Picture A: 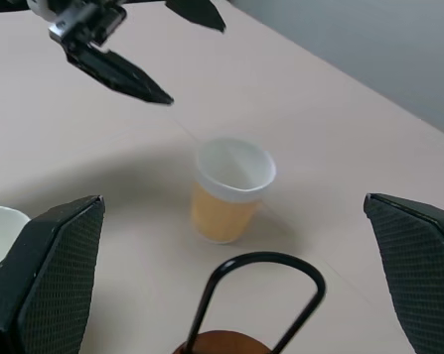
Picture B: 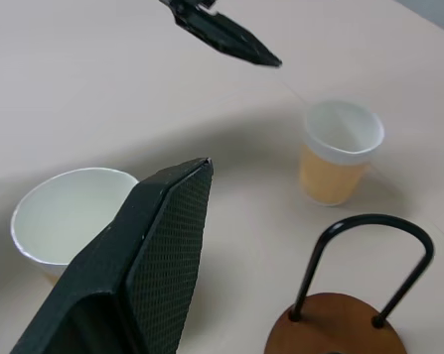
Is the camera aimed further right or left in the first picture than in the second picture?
Right.
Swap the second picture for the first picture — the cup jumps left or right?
Left.
